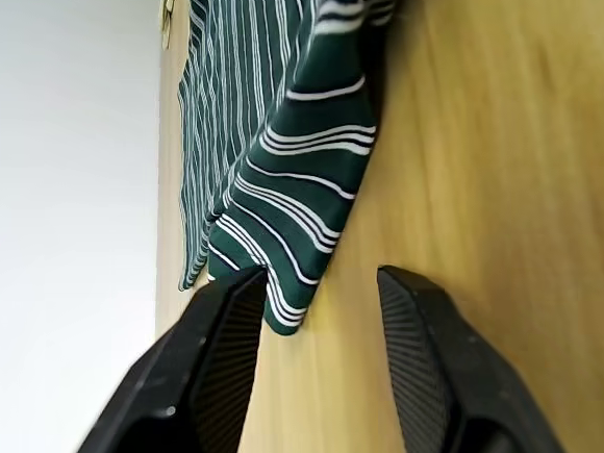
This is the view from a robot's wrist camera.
More than 5 cm between the camera and pixel column 551, row 227? yes
If you measured from the camera, how much farther would pixel column 32, row 231 be than pixel column 590, row 36 (cm)? Leave out the unit. 52
Please report the distance between the lens and pixel column 597, row 21. Use cm. Leave out the unit. 6
